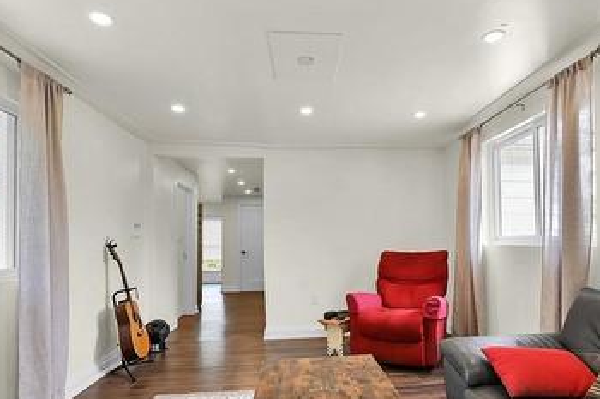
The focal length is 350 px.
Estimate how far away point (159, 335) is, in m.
3.63
